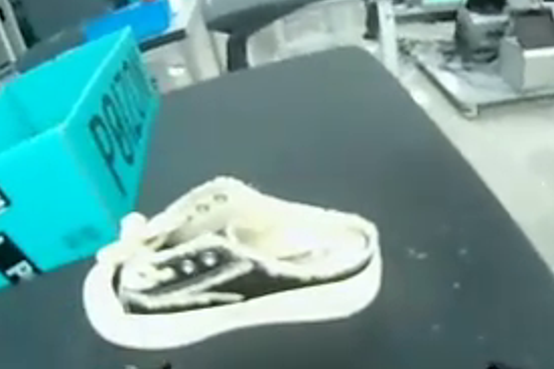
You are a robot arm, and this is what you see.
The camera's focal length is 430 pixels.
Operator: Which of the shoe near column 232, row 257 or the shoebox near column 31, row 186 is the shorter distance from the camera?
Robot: shoe
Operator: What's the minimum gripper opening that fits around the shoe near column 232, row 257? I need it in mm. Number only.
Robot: 119
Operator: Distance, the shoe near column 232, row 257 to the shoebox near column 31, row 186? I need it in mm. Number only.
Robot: 259
